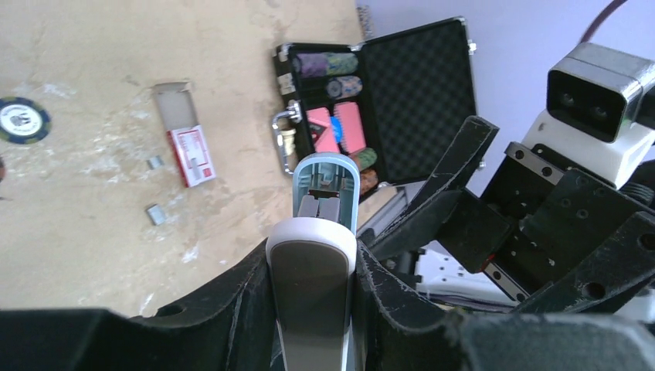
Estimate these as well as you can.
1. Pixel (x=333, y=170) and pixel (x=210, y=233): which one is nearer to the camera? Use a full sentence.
Of pixel (x=333, y=170) and pixel (x=210, y=233), the lower depth value goes to pixel (x=333, y=170).
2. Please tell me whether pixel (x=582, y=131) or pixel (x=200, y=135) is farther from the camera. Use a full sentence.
Depth comparison of pixel (x=582, y=131) and pixel (x=200, y=135): the farther is pixel (x=200, y=135).
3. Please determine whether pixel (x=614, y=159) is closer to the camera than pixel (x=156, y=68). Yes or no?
Yes.
